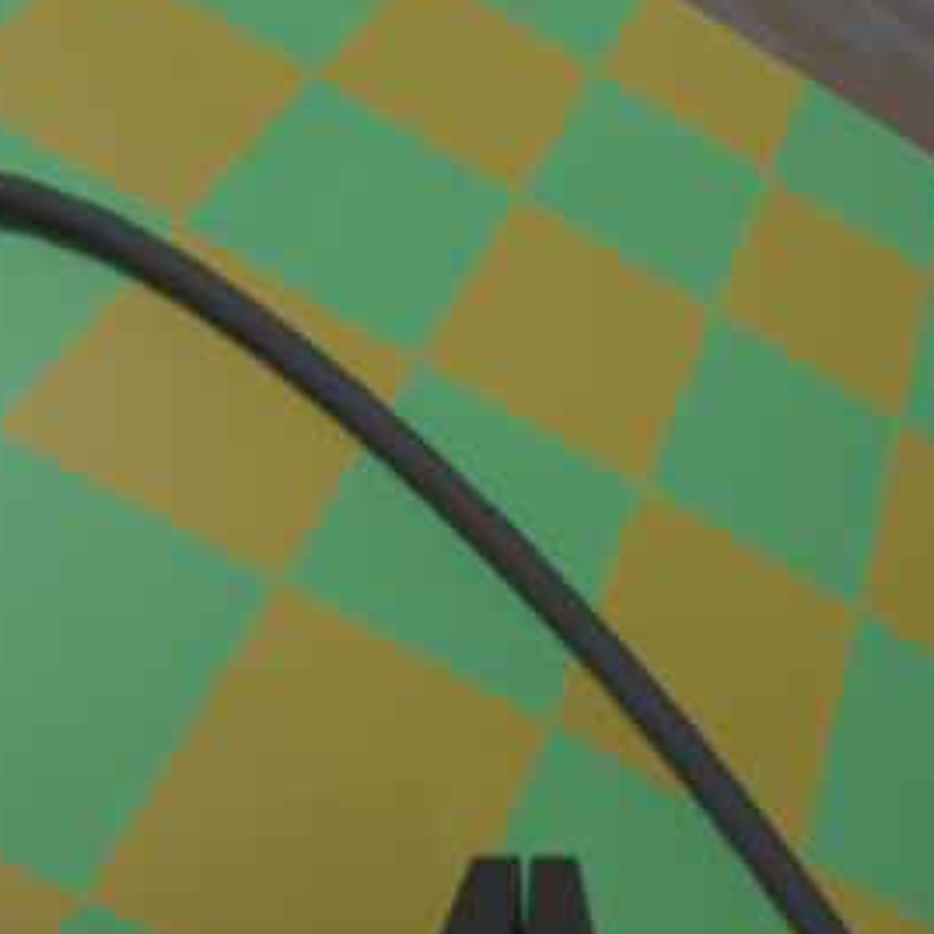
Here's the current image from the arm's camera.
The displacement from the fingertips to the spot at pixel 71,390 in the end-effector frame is 55 millimetres to the left, 39 millimetres up and 35 millimetres forward.
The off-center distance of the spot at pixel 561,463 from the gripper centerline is 2 millimetres to the right.
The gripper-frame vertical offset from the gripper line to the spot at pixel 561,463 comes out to 26 millimetres up.
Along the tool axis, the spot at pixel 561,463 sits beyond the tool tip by 53 millimetres.
